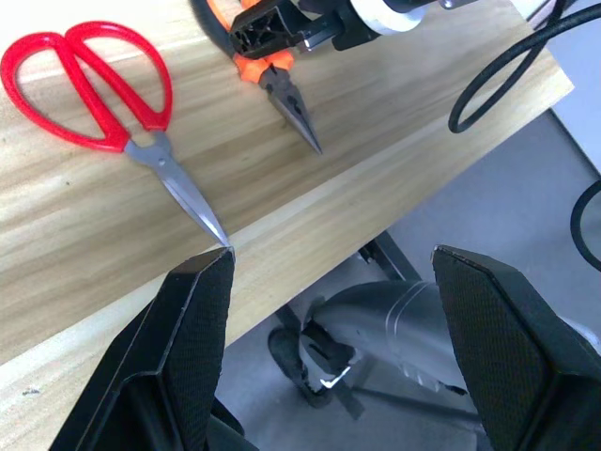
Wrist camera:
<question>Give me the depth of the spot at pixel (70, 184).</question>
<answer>Maybe 19.5 cm.</answer>
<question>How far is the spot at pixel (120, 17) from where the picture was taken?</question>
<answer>Depth: 24.2 cm.</answer>
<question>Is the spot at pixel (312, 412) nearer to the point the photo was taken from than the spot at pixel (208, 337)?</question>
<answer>No.</answer>
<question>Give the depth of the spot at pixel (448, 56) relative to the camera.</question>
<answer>Around 37.3 cm.</answer>
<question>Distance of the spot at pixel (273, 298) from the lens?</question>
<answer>Estimated at 22.1 cm.</answer>
